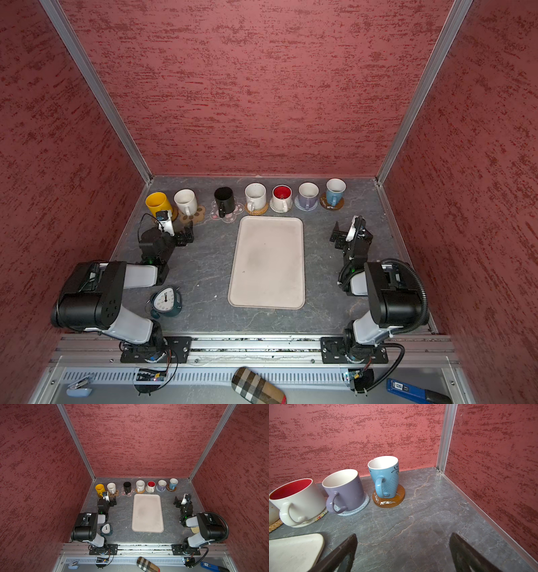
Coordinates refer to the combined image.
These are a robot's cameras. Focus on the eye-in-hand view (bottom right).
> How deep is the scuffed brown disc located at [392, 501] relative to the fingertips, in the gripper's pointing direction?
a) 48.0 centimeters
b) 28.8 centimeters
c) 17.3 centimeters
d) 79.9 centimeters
c
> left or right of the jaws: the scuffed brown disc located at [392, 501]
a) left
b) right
a
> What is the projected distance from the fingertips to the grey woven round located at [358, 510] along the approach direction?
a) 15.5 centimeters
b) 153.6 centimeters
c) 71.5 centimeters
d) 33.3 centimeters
a
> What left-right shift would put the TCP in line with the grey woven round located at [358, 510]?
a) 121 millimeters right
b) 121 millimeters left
b
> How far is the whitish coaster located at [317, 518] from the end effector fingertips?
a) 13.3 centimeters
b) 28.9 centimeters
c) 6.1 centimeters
b
